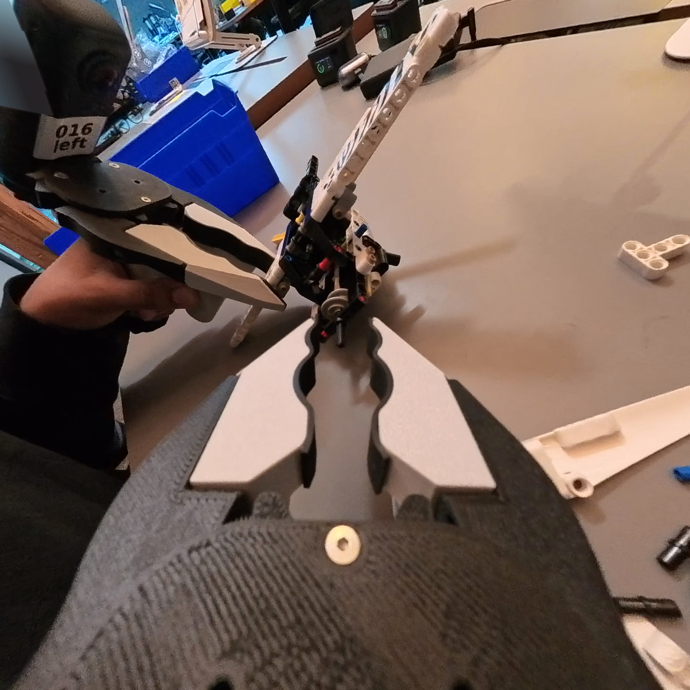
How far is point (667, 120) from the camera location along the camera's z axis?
19.4cm

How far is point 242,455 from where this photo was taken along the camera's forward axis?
0.07 meters

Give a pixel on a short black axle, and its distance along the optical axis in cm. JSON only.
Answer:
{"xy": [339, 334], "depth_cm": 16.6}

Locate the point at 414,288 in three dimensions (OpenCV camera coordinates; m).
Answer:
(0.051, -0.041, 0.210)

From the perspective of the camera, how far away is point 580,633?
0.134ft

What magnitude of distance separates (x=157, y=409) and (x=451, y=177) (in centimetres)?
33.5

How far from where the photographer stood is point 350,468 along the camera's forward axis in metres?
0.16

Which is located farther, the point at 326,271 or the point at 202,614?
the point at 326,271

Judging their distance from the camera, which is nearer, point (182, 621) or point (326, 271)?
point (182, 621)

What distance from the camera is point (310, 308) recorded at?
24.5 centimetres

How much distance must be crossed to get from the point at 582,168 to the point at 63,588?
418 millimetres

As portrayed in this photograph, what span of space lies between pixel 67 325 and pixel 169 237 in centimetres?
11.2

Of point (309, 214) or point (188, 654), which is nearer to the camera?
point (188, 654)

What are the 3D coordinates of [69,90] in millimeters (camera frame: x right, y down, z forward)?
(-142, -131, 149)

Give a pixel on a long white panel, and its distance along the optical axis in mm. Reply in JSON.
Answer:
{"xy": [597, 448], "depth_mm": 123}

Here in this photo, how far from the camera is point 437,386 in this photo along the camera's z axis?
90mm

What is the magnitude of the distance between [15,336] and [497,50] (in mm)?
552

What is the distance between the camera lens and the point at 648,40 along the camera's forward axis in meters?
0.24

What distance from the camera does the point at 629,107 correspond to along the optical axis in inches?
8.42
